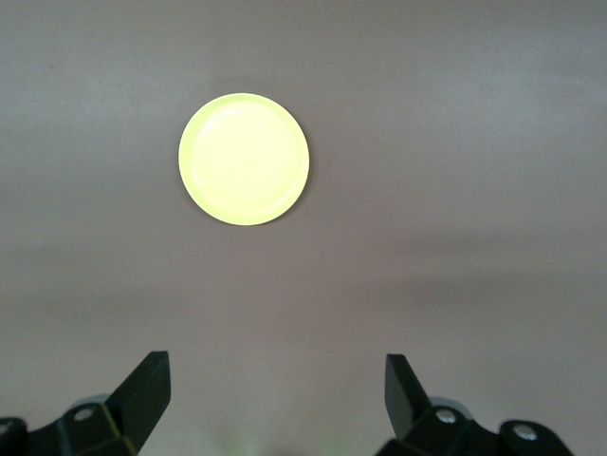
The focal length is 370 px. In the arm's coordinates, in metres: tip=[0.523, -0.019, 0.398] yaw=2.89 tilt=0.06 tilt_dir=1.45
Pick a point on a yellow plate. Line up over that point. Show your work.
Yellow plate: pixel (243, 147)
Spot straight below the gripper: (293, 221)
Error right in the image: about -0.072 m
Error up in the image: about 0.111 m
Image right, in the arm's axes = (cos(yaw), sin(yaw)) = (cos(2.89), sin(2.89)) = (-0.969, 0.249)
Image up, in the arm's axes = (-sin(yaw), cos(yaw)) = (-0.249, -0.969)
Move = error right * image right + error up * image up = -0.072 * (-0.969, 0.249) + 0.111 * (-0.249, -0.969) = (0.042, -0.125) m
New position = tip + move = (0.523, -0.019) + (0.042, -0.125) = (0.565, -0.144) m
Length of the move = sqrt(0.042^2 + (-0.125)^2) = 0.132 m
Already lined up (within 0.02 m)? 0.132 >= 0.02, so no
